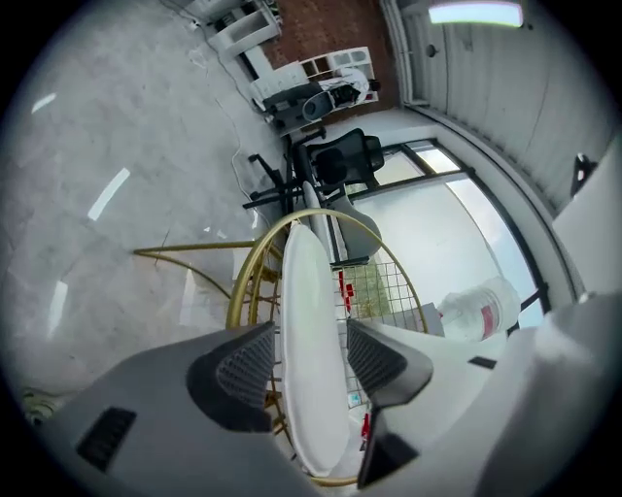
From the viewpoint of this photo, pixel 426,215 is 49.8 inches away.
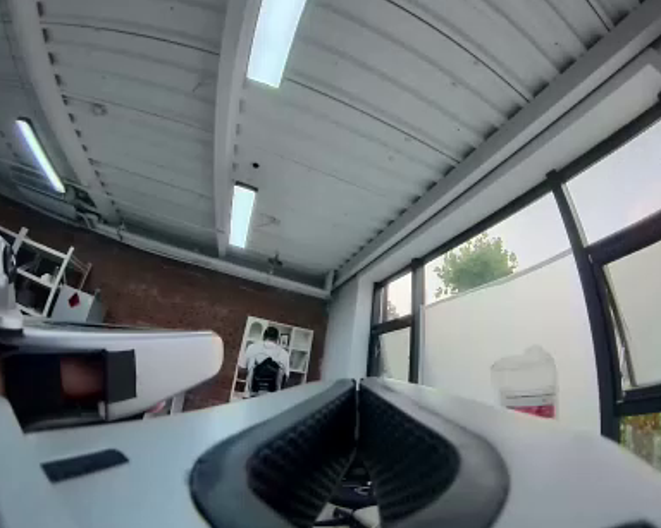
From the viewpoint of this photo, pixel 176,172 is 94.9 inches away.
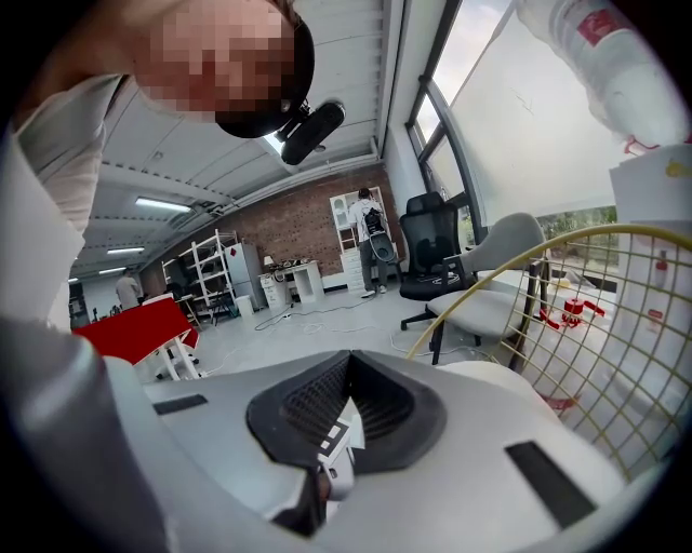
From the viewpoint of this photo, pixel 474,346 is 32.8 inches away.
